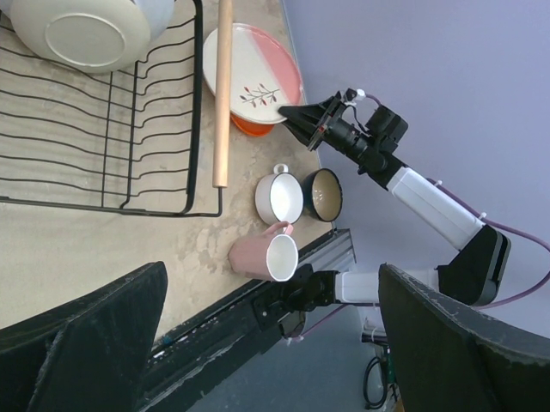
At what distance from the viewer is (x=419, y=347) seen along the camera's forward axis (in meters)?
0.099

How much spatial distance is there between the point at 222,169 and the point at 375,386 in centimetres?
87.3

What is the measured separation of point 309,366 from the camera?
836 millimetres

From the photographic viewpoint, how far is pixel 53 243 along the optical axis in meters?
0.492

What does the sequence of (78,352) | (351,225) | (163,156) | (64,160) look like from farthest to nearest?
(351,225)
(163,156)
(64,160)
(78,352)

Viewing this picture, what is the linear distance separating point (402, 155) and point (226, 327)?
541mm

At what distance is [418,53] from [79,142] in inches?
26.30

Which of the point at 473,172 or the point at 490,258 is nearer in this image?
the point at 490,258

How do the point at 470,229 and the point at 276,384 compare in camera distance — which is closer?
the point at 470,229

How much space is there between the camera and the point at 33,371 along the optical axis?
72 millimetres

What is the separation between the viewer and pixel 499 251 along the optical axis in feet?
1.701

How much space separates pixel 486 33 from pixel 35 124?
767 millimetres

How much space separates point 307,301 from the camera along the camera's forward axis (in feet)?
2.351

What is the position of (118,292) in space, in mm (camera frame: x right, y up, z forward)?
(-45, -25, 108)

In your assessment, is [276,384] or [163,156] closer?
[163,156]

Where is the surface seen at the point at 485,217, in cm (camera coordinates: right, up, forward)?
(44.5, -2.5, 76.1)

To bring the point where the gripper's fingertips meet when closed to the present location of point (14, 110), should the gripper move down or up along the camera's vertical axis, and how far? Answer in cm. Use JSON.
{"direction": "up", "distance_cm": 14.4}

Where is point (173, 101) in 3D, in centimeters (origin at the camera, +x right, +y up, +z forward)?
(-17.4, 17.8, 64.1)

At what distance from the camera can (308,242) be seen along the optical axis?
88.6 centimetres

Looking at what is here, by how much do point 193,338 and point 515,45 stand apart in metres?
0.777

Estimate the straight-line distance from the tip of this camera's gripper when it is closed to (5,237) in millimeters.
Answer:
445

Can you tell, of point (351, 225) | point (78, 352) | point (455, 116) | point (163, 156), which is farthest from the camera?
point (351, 225)

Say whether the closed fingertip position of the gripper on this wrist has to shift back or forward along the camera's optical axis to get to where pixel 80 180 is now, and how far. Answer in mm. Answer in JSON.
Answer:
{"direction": "forward", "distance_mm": 371}

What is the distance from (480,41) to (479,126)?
161 mm

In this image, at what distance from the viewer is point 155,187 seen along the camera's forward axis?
0.605 metres

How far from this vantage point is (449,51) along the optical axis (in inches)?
28.76

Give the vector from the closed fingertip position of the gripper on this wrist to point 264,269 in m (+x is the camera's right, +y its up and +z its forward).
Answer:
(-0.016, -0.082, 0.479)
